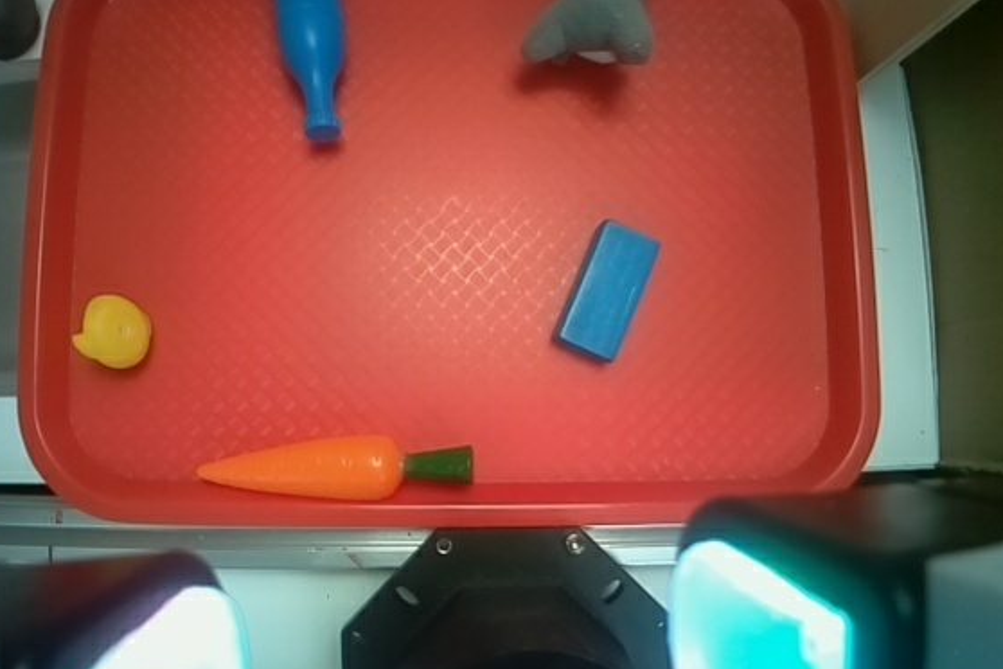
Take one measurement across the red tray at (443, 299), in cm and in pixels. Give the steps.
Physical size: about 39.0 cm
Edges: (27, 231), (867, 231)
Apparent size = 867 - 27 = 840 px
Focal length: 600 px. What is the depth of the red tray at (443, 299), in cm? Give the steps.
Depth = focal length * physical size / apparent size = 600 * 39.0 / 840 = 27.9 cm
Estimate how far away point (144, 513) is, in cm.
25.6
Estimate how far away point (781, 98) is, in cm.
28.1
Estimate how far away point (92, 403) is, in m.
0.269
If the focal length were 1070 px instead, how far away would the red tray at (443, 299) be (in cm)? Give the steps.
Depth = focal length * physical size / apparent size = 1070 * 39.0 / 840 = 49.7 cm
